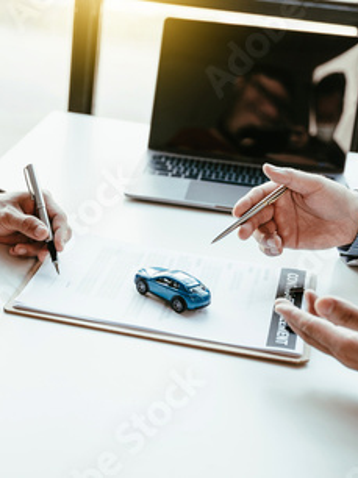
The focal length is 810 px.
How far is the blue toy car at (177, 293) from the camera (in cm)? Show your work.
Endpoints: (137, 271), (208, 306)
Real size ≈ 11.2 cm
Size in pixels = √((208 - 137)² + (306 - 271)²) = 79 px
Distance = focal length · real size / size in pixels = 810 · 11.2 / 79 = 114.8 cm
